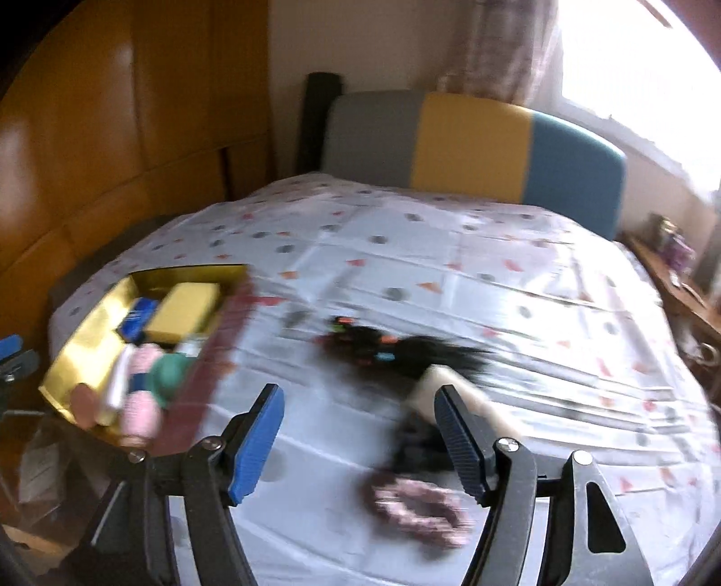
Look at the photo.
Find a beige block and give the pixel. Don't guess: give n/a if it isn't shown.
x=477, y=400

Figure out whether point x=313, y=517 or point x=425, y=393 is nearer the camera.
Point x=313, y=517

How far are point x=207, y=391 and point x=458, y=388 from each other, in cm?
About 23.6 cm

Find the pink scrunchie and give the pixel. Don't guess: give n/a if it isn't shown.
x=419, y=503

